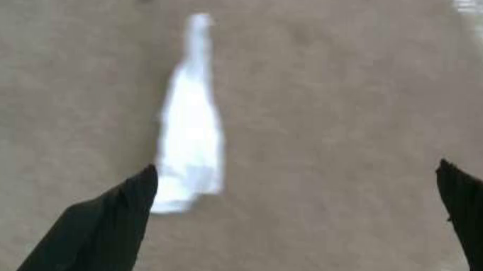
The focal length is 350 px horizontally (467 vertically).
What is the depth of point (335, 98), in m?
0.348
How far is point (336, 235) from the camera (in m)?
0.335
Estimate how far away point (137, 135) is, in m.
0.319
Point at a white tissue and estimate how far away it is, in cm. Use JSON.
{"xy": [189, 158], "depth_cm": 32.2}
